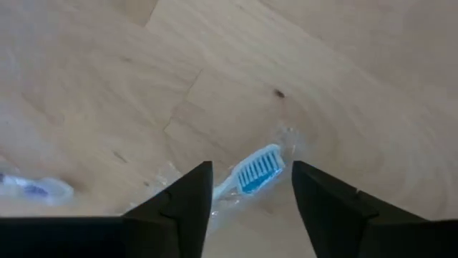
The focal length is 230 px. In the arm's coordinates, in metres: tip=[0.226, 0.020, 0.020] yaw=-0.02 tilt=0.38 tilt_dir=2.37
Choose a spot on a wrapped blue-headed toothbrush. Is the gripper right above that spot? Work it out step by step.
Wrapped blue-headed toothbrush: at (255, 172)
Going straight down, the gripper lands at: (258, 160)
Error right in the image ≈ -0.002 m
Error up in the image ≈ -0.006 m
Image right, in the arm's axes = (cos(yaw), sin(yaw)) = (cos(-0.02), sin(-0.02)) = (1.000, -0.020)
Image up, in the arm's axes = (-sin(yaw), cos(yaw)) = (0.020, 1.000)
Move = error right × image right + error up × image up = -0.002 × (1.000, -0.020) + (-0.006) × (0.020, 1.000) = (-0.002, -0.006) m
Target = tip + move = (0.226, 0.020) + (-0.002, -0.006) = (0.224, 0.014) m
Length of the move = √((-0.002)² + (-0.006)²) = 0.006 m
Lined up (within 0.02 m)? 0.006 < 0.02, so yes
